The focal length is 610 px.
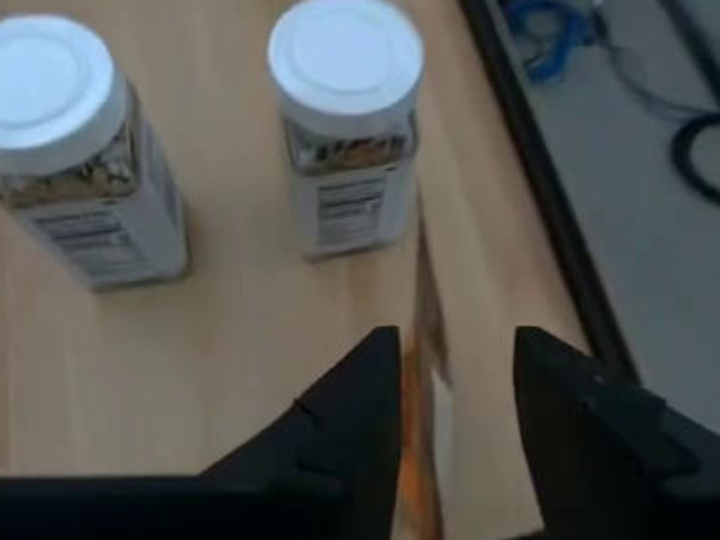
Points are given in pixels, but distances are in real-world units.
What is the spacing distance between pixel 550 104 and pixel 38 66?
1.435m

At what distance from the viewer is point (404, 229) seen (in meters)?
0.279

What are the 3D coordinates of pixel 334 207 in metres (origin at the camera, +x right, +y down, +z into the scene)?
(-0.009, -0.023, 0.225)

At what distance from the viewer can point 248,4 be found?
341 mm

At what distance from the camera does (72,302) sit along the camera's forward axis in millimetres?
270

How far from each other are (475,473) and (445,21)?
407 mm

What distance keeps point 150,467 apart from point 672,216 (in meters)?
1.361

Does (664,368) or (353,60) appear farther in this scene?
(664,368)

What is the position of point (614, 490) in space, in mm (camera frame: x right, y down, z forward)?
(28, 24, 66)

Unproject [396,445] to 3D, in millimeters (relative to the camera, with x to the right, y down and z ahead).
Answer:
(5, 25, 86)

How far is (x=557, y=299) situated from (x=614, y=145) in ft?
3.708

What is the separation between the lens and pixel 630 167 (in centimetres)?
138.5

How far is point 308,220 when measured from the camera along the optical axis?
0.773ft

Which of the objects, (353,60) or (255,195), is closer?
(353,60)

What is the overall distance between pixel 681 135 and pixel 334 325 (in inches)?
56.52

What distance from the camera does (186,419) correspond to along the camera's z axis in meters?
0.256

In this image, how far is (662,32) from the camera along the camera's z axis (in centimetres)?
155.4

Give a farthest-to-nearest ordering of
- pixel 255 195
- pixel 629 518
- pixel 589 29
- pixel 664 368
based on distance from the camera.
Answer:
pixel 589 29
pixel 664 368
pixel 255 195
pixel 629 518

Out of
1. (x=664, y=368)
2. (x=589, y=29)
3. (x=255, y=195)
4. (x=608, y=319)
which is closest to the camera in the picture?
(x=255, y=195)

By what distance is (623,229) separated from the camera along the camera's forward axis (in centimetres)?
131.8

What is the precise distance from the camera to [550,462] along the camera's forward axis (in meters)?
0.085

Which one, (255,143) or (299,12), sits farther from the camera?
(255,143)

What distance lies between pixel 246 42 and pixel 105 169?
176mm
